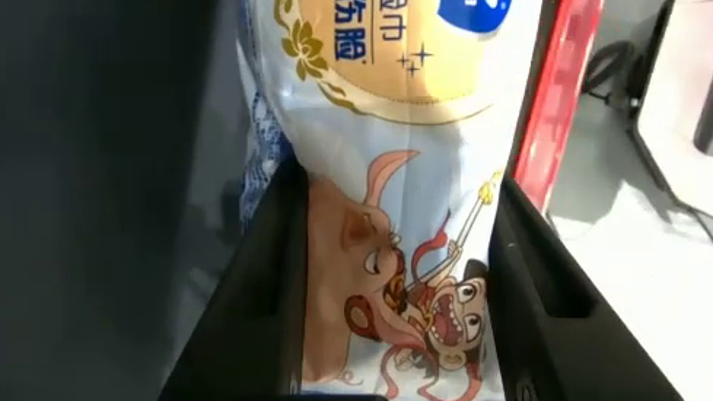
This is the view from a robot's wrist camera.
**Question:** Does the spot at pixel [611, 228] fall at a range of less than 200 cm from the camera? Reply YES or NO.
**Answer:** YES

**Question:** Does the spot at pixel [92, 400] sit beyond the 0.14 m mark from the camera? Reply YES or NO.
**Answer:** YES

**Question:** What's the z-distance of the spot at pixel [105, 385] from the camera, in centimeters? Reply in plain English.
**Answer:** The spot at pixel [105, 385] has a depth from the camera of 26.7 cm.

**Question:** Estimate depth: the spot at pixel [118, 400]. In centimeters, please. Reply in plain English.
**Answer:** Seen from the camera, the spot at pixel [118, 400] lies at a depth of 26.6 cm.

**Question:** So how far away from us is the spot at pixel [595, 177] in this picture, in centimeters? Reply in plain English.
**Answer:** The spot at pixel [595, 177] has a depth from the camera of 98.9 cm.

